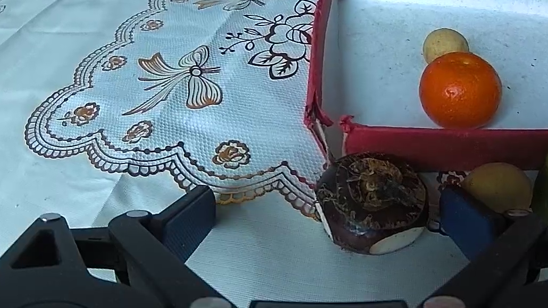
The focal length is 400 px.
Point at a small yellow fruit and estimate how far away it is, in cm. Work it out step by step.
Pixel: (437, 40)
Endpoints: (422, 49), (464, 37)
Size in the image = √((464 - 422)² + (49 - 37)²) = 44 px
Actual size ≈ 2.7 cm
Distance = focal length · actual size / size in the image = 400 · 2.7 / 44 = 24.5 cm
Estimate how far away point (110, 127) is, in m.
0.195
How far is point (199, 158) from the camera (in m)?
0.183
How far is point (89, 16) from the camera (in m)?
0.302
